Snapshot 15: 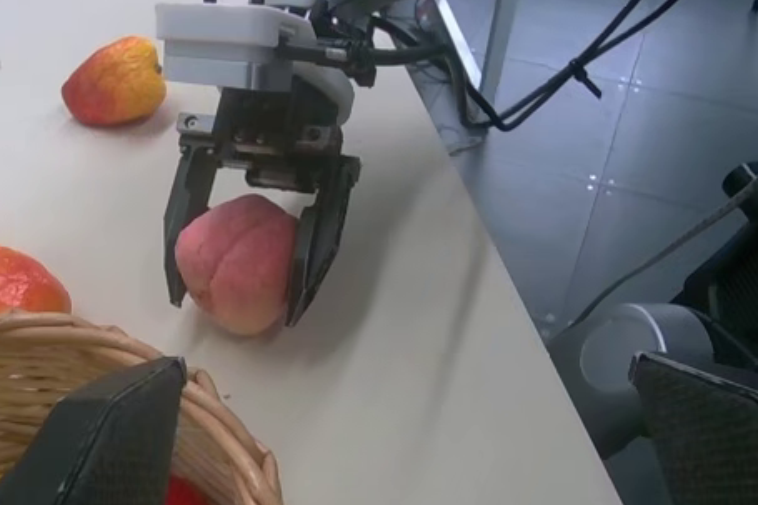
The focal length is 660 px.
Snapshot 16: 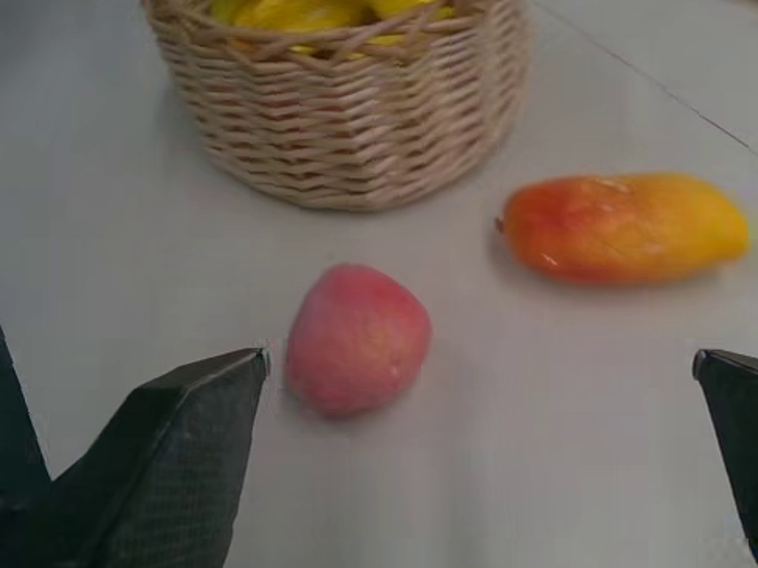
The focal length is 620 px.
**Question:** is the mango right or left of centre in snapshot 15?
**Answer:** left

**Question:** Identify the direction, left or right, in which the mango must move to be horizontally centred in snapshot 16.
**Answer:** left

